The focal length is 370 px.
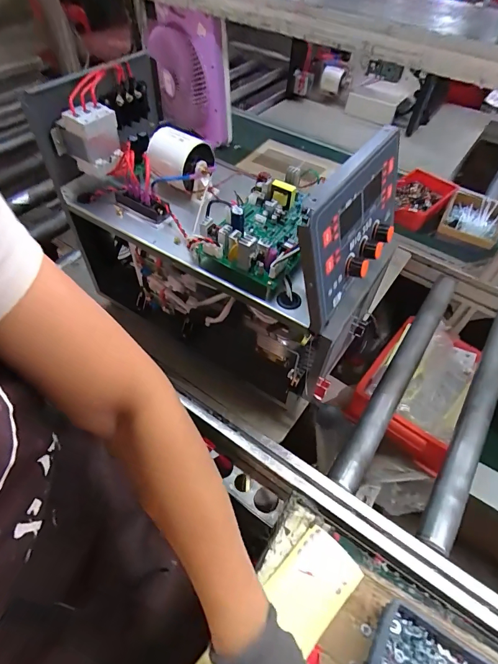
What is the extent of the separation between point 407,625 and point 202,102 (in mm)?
1325

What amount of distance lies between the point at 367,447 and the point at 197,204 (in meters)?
0.482

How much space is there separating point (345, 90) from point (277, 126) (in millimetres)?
391

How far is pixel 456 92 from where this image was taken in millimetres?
1338

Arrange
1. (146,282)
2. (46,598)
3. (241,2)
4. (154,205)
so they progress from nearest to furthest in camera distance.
(46,598)
(154,205)
(146,282)
(241,2)

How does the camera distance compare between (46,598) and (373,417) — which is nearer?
(46,598)

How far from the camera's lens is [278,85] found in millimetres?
1434

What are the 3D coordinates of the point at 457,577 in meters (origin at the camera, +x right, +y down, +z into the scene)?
(0.277, 0.326, 0.488)

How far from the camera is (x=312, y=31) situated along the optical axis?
743 millimetres

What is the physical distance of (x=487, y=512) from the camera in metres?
1.069

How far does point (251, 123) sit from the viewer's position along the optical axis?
1.319 m

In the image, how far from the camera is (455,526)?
55.0 cm

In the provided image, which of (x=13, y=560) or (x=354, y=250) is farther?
(x=354, y=250)

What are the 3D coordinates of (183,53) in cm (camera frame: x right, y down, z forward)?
(-19.1, -81.1, 107.0)

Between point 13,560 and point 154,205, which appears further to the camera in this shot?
point 154,205

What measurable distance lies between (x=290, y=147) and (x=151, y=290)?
854 millimetres

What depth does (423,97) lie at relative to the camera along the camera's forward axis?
52.53 inches

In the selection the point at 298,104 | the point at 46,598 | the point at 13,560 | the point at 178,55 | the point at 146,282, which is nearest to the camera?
the point at 13,560

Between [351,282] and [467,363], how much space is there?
0.736m

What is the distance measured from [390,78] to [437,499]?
5.088 ft

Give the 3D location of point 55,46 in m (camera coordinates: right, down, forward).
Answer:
(-0.648, -0.958, 1.231)

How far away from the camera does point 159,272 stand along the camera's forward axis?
1.911 feet

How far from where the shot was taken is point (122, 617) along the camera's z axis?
1.419 feet
